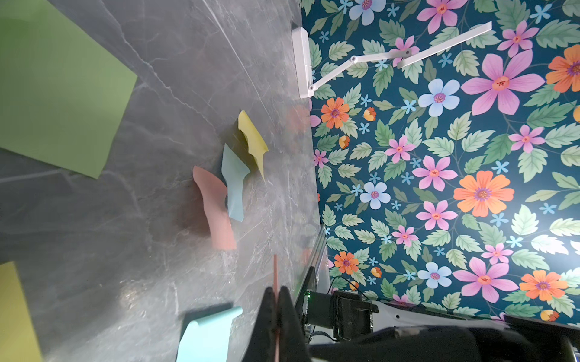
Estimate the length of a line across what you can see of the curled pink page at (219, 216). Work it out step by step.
Actual size ~ 8.9 cm
Opposite edges: (206, 170), (229, 249)
Apparent size = sqrt((229 - 206)**2 + (249 - 170)**2) = 82 px
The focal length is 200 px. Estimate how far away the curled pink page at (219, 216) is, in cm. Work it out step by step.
Distance = focal length * actual size / apparent size = 200 * 8.9 / 82 = 21.7 cm
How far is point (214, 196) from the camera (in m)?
0.212
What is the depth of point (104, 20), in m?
0.127
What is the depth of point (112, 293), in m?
0.127
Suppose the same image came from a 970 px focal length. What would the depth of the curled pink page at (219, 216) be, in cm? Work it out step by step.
Distance = focal length * actual size / apparent size = 970 * 8.9 / 82 = 105.3 cm
